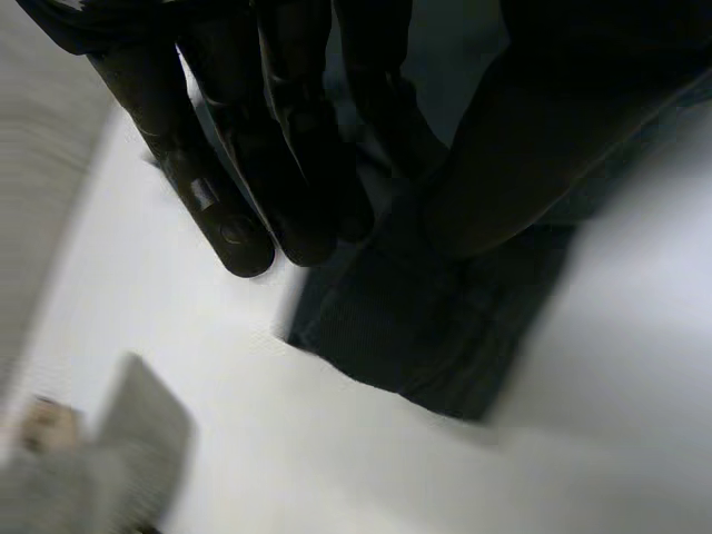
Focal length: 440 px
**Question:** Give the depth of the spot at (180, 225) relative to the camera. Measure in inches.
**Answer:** about 17.5 in

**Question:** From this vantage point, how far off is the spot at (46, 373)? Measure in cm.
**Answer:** about 54.0 cm

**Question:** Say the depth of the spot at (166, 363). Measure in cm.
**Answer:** about 38.2 cm

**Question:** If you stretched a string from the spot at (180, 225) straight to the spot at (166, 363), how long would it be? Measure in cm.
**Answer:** about 14.2 cm

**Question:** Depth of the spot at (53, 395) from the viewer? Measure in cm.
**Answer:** about 50.4 cm

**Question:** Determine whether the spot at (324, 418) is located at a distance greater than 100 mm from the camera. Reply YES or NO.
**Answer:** YES

